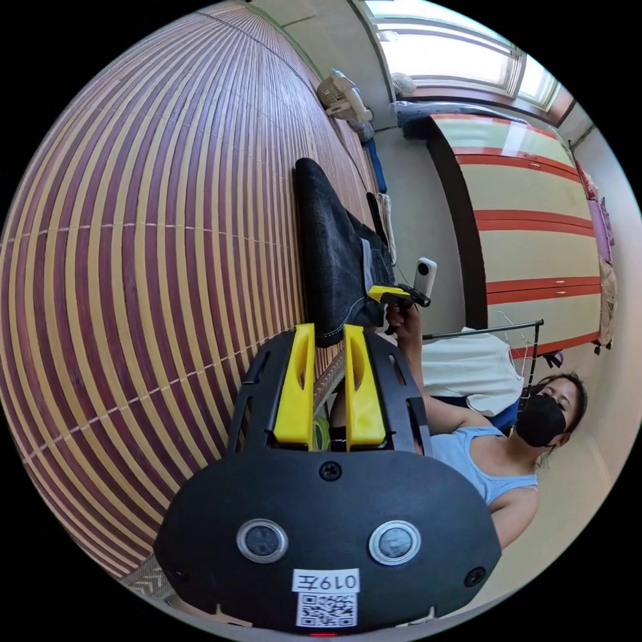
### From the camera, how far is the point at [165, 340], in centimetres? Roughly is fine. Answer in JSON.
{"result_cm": 10}

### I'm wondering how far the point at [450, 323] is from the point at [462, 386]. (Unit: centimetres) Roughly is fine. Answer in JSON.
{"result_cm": 148}

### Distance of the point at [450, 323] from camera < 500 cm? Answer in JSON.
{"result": true}

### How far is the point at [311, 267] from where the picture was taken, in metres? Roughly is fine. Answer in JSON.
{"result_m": 0.26}

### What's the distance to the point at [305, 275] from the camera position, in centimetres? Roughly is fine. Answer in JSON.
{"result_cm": 27}

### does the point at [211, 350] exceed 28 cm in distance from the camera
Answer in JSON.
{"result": false}

